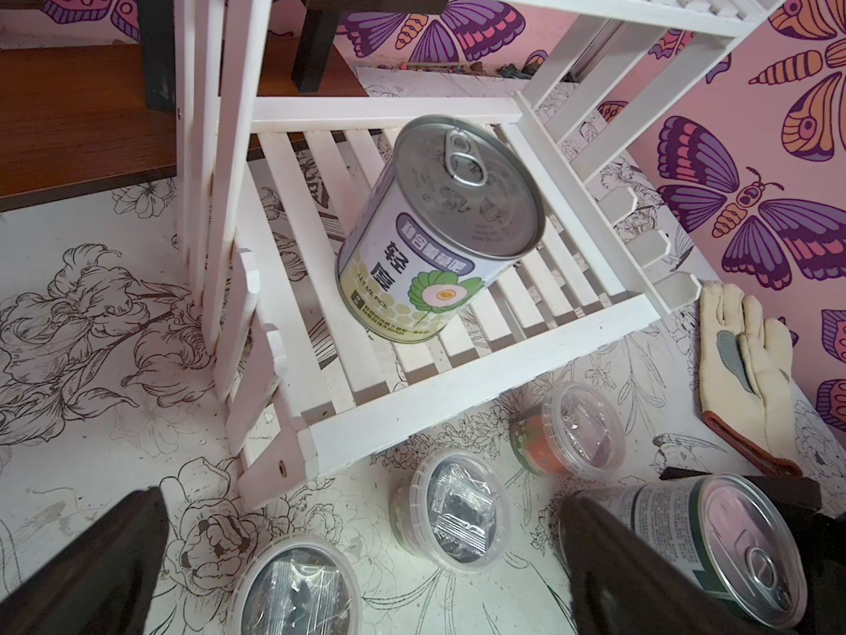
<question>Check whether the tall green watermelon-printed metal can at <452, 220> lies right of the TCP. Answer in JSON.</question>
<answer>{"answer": true}</answer>
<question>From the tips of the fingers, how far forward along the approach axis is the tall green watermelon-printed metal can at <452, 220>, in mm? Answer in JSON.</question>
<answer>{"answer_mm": 98}</answer>
